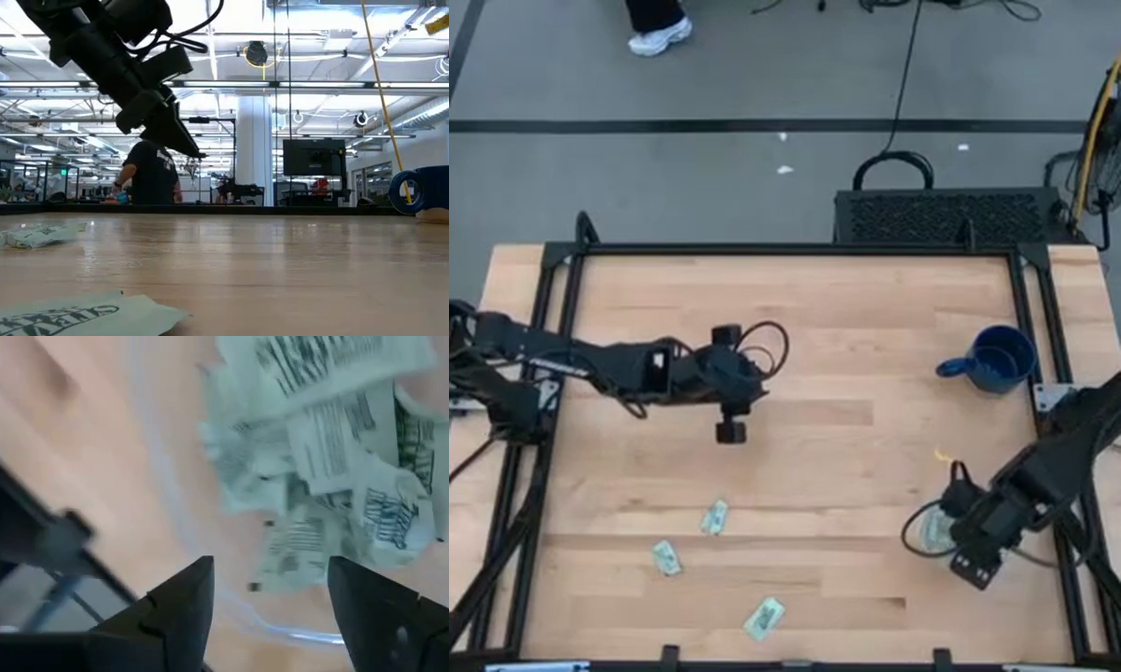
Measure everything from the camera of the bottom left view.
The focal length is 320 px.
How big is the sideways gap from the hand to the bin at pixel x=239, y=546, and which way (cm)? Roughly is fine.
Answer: 1 left
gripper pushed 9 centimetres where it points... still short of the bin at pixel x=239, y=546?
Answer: No
